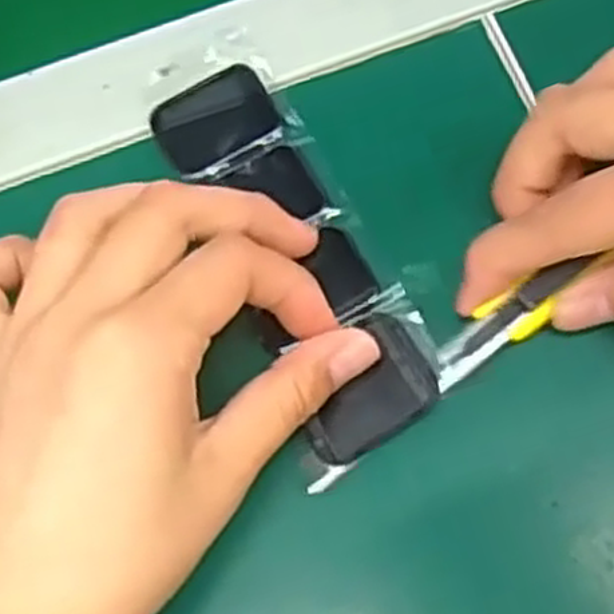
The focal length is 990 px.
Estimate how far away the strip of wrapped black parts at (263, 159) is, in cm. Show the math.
Opposite edges: (218, 71), (383, 443)
Actual size ≈ 12.7 cm
Size in pixels = √((383 − 218)² + (443 − 71)²) = 407 px
Distance = focal length × actual size ÷ size in pixels = 990 × 12.7 ÷ 407 = 30.9 cm
